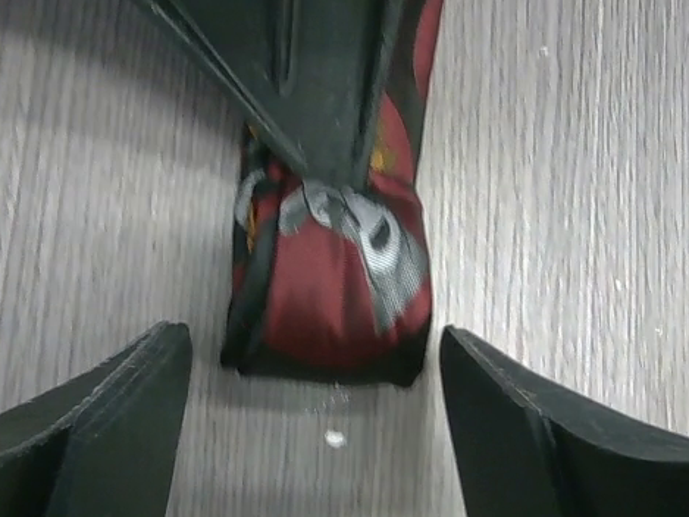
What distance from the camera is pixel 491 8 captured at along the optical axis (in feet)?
0.600

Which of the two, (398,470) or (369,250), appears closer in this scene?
(369,250)

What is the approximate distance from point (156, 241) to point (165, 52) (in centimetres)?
5.5

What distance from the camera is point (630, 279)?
17.6 cm

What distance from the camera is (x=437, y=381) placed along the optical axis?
0.162 m

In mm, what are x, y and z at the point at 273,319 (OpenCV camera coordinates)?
(-14, 12, 114)

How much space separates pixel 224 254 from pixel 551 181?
10.0 cm

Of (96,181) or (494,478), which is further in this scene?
(96,181)

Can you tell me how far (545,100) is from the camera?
181 mm

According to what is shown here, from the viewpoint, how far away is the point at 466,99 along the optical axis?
17.7 centimetres

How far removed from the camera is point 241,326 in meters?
0.120

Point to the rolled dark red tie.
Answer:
(328,282)

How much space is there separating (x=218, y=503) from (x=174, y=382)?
1.59 inches

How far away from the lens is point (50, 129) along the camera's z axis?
0.509 feet

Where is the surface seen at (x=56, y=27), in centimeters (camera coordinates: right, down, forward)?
(-8.1, -6.5, 16.0)

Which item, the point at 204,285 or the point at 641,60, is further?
the point at 641,60

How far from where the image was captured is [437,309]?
165 millimetres

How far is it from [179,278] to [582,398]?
0.341ft
